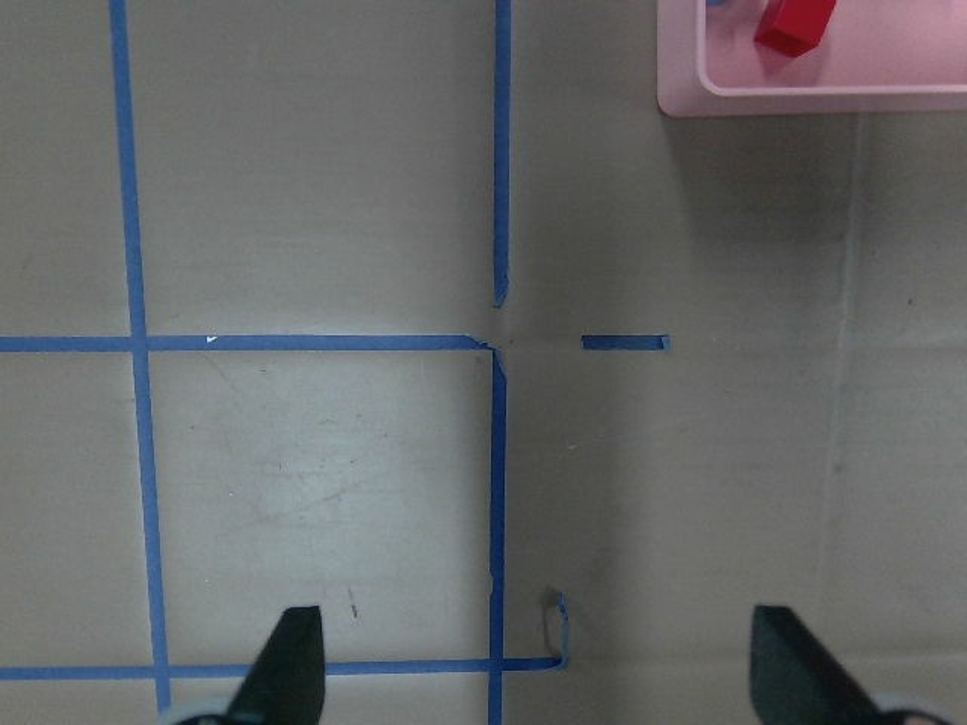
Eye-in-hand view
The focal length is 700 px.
side shift to align with the red block at (x=793, y=23)	right by 0.173 m
the red block at (x=793, y=23) forward separation from the gripper tips along the gripper's pointing direction	0.298 m
